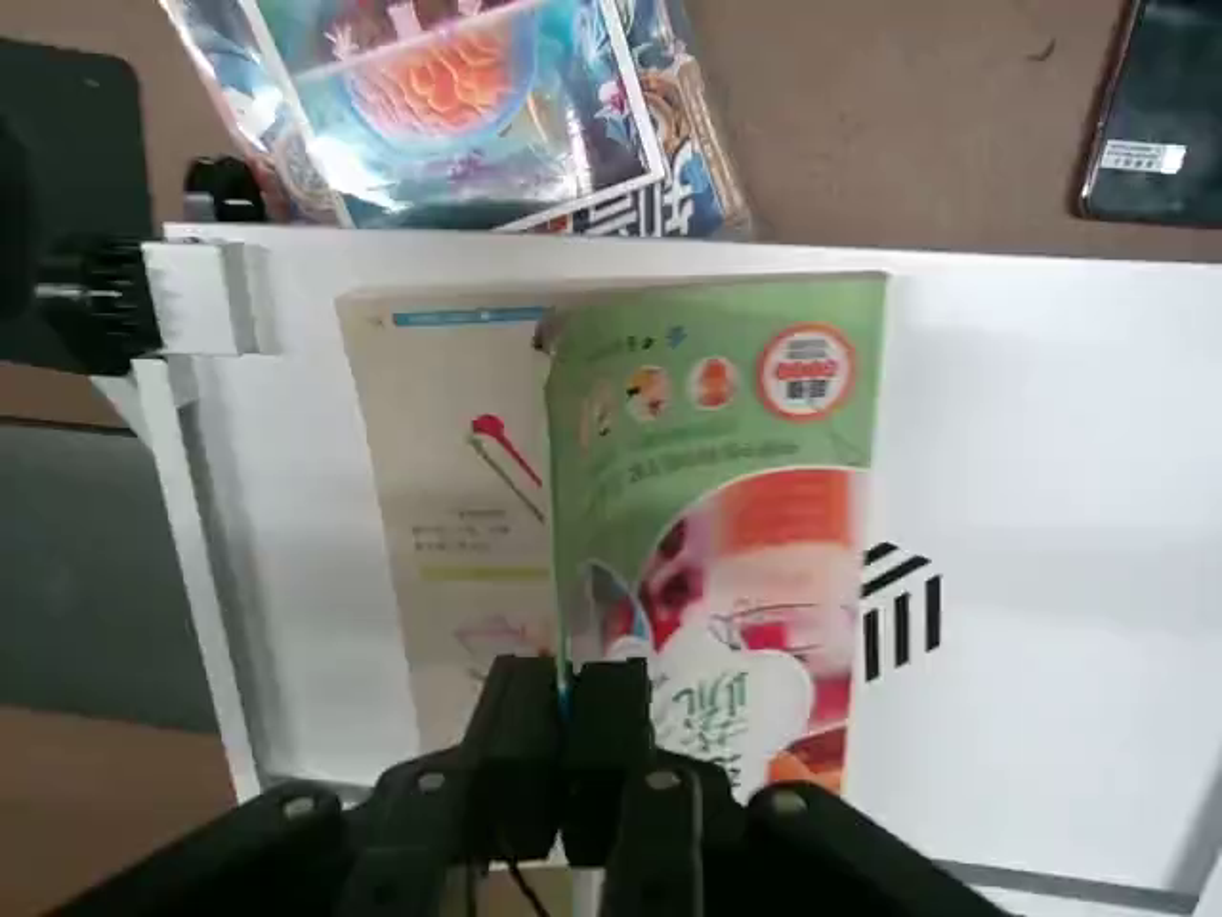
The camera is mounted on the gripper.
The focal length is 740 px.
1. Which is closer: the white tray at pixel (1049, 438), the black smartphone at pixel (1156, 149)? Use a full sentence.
Of the white tray at pixel (1049, 438) and the black smartphone at pixel (1156, 149), the camera is closer to the white tray.
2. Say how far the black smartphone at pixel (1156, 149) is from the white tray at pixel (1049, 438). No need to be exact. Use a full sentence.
The Euclidean distance from the black smartphone at pixel (1156, 149) to the white tray at pixel (1049, 438) measures 154 millimeters.
